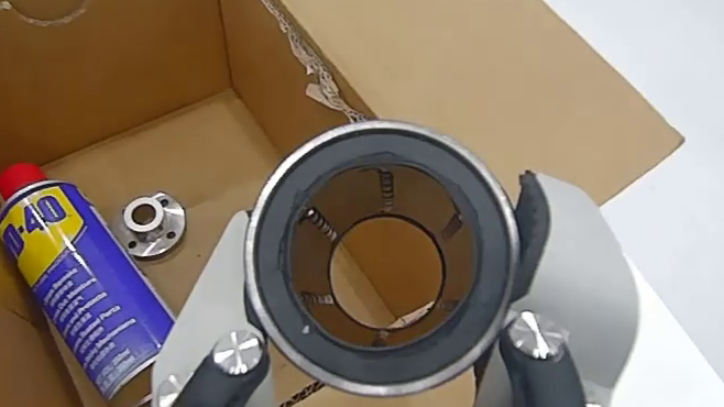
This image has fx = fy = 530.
How wide is the round metal flange at (154, 221), so I know how far to open the claw in cm?
4.3
How far off is the round metal flange at (154, 221) from whoever took this picture in cm?
39.6
What's the camera's distance to the spray can at (90, 289) in cm?
32.7
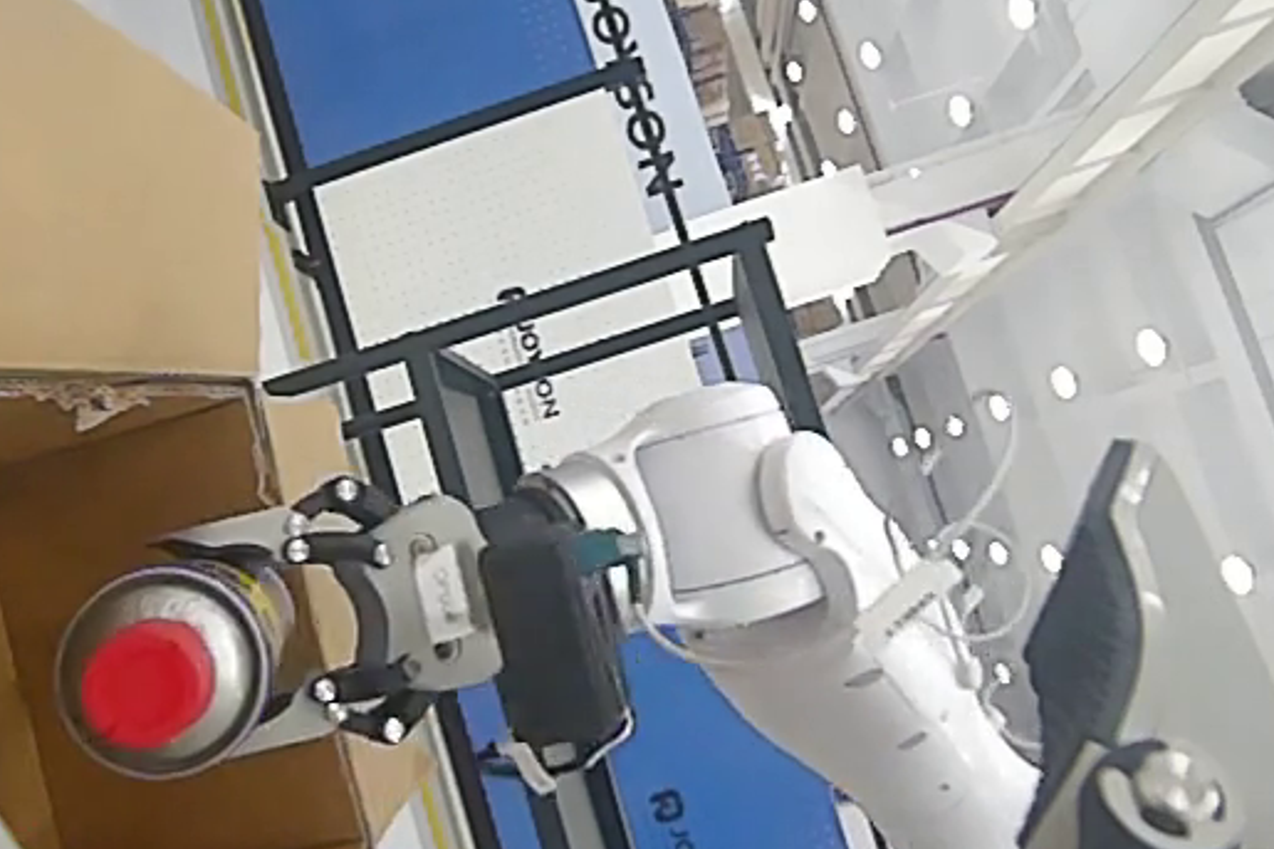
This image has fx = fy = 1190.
How wide is the red cap at (152, 672), so I know how far to open the claw in cm?
3.7
How far off is the red cap at (152, 672) from whoever took this picture in cm?
32.4
What's the camera's distance to the box at (40, 389) in cm?
37.4
